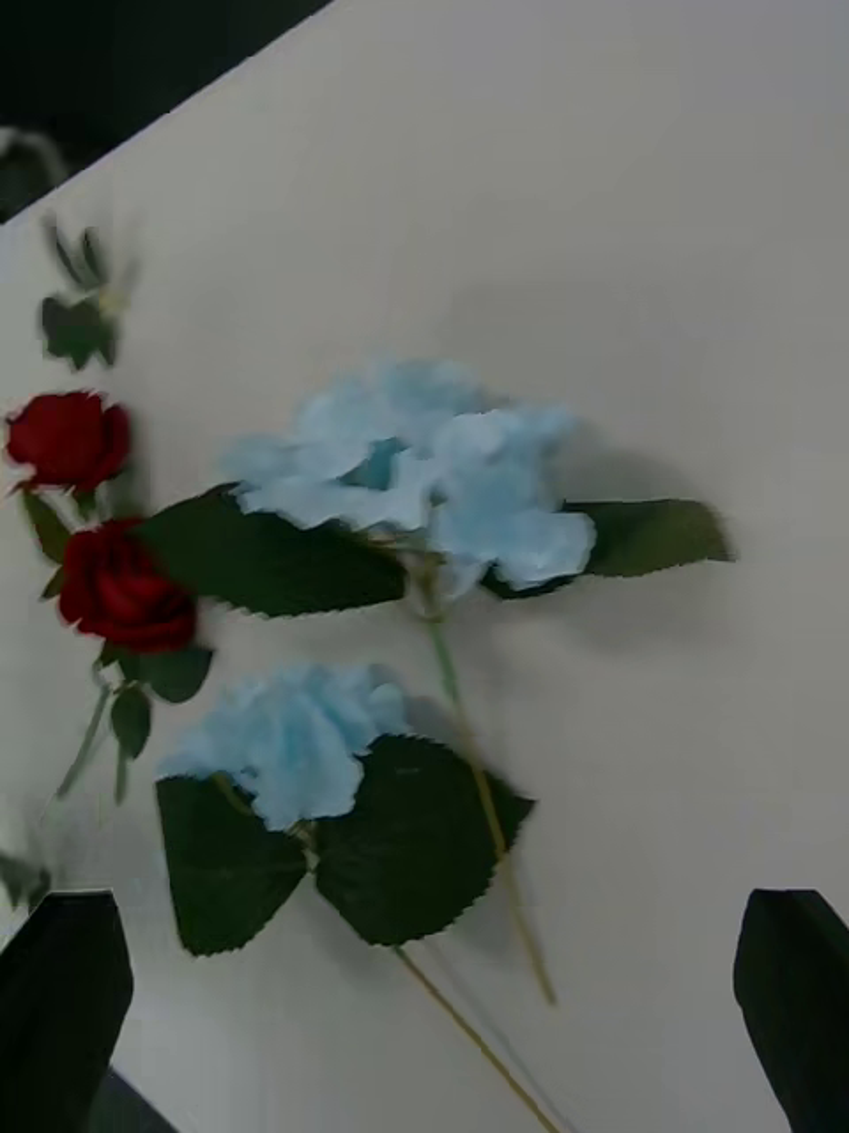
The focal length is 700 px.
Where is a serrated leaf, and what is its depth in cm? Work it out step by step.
Position in the image: (416, 840)
Edge pixels: (338, 909), (471, 776)
Apparent size = √((471 - 338)² + (909 - 776)²) = 188 px
Real size ≈ 8.2 cm
Depth = focal length × real size / apparent size = 700 × 8.2 / 188 = 30.5 cm
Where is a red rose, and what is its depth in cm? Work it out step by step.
Position in the image: (107, 579)
Edge pixels: (127, 521), (127, 647)
Apparent size = 647 - 521 = 126 px
Real size ≈ 7.9 cm
Depth = focal length × real size / apparent size = 700 × 7.9 / 126 = 43.9 cm
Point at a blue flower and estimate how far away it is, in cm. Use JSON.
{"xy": [301, 740], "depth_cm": 30.8}
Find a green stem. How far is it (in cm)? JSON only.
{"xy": [92, 730], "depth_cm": 55.4}
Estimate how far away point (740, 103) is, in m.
0.241
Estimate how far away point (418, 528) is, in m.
0.238
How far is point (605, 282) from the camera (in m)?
0.275
